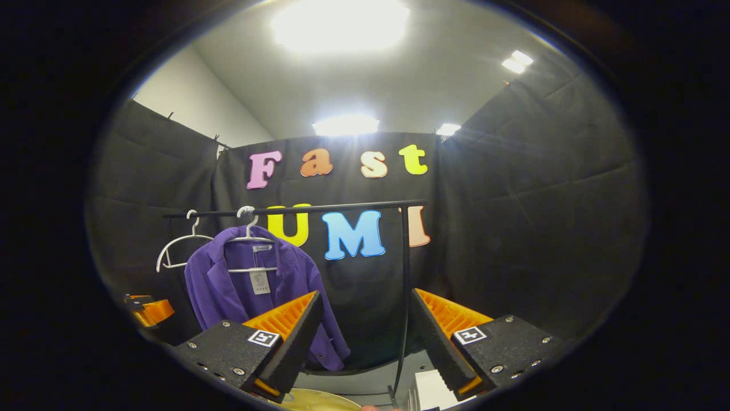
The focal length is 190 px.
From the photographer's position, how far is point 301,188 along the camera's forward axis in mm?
1193

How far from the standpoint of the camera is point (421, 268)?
1146mm

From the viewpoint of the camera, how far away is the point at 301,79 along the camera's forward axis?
159.3 cm

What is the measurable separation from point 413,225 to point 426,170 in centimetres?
51.2

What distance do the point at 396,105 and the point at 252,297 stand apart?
10.257 feet

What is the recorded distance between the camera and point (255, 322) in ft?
0.26

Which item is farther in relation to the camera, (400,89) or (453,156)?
(400,89)

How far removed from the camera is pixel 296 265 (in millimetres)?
454

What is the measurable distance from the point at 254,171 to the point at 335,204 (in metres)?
0.70

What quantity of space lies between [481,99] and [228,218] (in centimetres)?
373.1

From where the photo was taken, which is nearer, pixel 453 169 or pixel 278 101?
pixel 453 169

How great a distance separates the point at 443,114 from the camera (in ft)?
8.79

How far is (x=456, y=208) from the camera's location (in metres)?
1.17

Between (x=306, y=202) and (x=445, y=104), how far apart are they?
9.291 feet

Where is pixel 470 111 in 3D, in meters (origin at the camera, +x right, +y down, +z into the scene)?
(1.880, -2.020, 2.477)

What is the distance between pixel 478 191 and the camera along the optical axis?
0.94m

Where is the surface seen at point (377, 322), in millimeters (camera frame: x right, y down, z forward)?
(70, 816, 971)

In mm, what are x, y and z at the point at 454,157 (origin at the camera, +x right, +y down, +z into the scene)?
(659, -443, 1212)

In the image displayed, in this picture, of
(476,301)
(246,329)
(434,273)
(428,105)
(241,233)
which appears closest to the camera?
(246,329)

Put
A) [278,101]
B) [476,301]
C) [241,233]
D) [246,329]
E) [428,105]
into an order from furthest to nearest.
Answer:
[428,105]
[278,101]
[476,301]
[241,233]
[246,329]

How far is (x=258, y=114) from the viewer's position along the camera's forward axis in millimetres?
2187

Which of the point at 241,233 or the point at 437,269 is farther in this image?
the point at 437,269

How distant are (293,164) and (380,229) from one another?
816 millimetres
